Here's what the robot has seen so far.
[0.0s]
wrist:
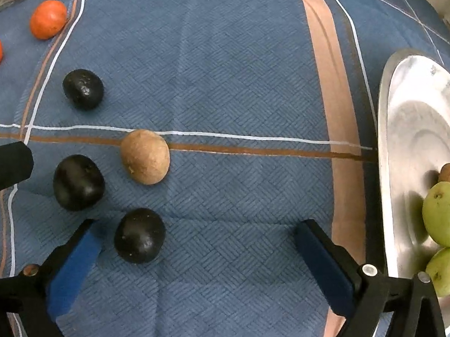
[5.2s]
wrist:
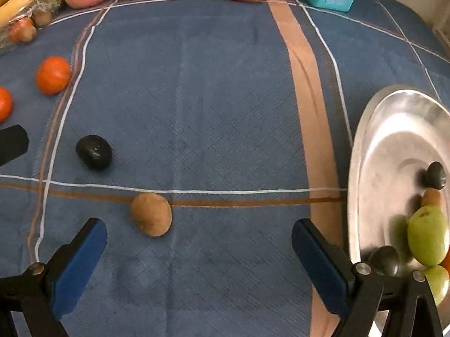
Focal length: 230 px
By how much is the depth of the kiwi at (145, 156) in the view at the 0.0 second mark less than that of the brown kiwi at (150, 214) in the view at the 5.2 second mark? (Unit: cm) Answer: 2.3 cm.
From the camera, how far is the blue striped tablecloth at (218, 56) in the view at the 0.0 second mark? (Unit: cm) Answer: 13.4 cm.
